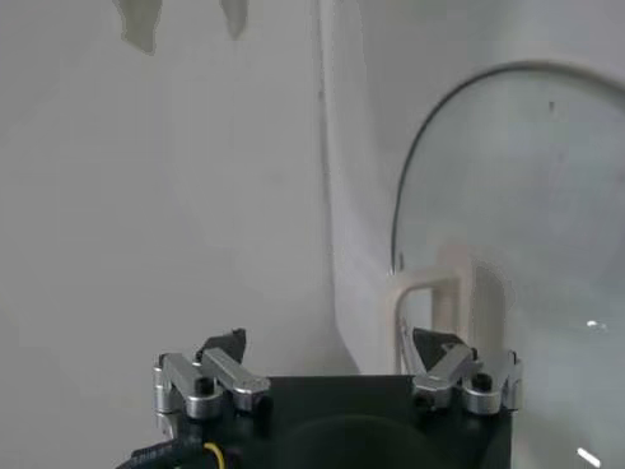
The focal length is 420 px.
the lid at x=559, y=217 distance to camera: 192 millimeters
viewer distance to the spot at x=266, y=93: 554 millimeters
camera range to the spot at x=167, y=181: 555 millimeters
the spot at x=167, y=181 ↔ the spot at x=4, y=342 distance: 318 millimeters
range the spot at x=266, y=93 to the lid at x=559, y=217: 440 millimeters
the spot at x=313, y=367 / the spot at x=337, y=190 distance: 312 millimeters
